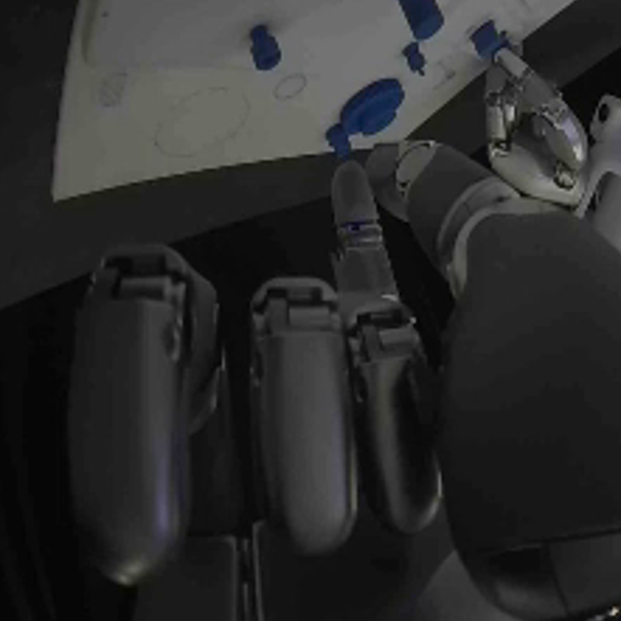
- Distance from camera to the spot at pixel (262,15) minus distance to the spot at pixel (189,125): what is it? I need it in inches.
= -2.9
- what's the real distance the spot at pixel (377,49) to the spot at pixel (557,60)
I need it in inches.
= 16.2
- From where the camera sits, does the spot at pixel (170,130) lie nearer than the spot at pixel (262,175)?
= Yes
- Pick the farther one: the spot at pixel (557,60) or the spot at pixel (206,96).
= spot at pixel (557,60)
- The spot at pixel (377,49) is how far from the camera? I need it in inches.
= 9.6
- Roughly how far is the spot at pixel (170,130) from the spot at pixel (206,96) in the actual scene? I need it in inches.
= 1.2
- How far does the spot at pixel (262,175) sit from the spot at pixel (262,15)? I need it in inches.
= 8.2
